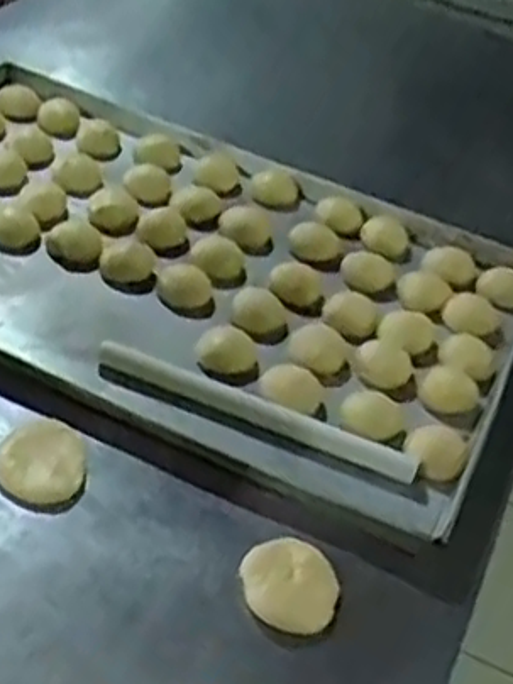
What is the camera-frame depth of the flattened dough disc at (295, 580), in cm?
69.5
